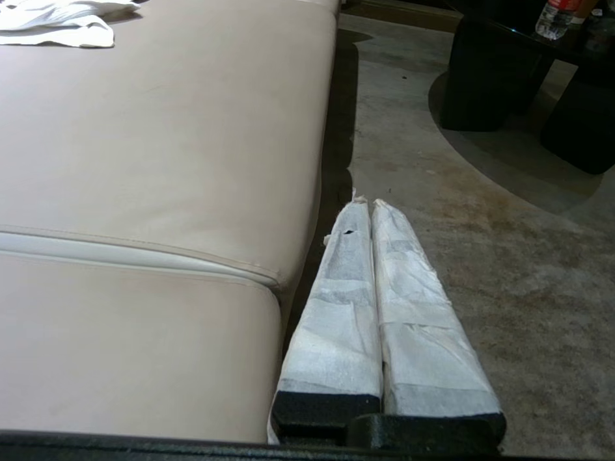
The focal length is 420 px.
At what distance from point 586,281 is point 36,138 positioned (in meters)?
1.154

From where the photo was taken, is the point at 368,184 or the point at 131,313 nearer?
the point at 131,313

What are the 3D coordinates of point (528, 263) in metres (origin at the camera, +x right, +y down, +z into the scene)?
(0.558, 0.083, 1.041)

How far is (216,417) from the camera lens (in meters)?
0.304

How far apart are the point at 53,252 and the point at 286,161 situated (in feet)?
0.868

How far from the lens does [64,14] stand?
662 mm

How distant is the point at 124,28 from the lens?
2.257 feet

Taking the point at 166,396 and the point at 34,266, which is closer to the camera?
the point at 166,396

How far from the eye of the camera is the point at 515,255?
1.053 m

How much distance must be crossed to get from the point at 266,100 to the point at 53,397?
0.440 metres

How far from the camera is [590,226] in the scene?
1.168m

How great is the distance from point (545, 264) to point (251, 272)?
914mm

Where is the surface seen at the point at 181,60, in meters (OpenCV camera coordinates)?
(-0.187, -0.251, 0.640)

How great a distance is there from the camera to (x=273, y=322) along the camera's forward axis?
377 mm

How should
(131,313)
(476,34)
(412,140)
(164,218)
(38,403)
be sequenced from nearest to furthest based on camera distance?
(38,403) → (131,313) → (164,218) → (476,34) → (412,140)

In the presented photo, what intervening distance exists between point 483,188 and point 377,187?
1.082 feet

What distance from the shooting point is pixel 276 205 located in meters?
0.474

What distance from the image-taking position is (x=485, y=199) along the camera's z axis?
1.201m

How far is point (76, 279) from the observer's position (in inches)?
14.99

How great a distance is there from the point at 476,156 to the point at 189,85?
1035mm

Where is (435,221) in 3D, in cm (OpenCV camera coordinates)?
(33.8, -2.4, 111.2)

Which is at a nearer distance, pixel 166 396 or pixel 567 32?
pixel 166 396

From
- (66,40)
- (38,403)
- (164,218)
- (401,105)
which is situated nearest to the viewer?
(38,403)
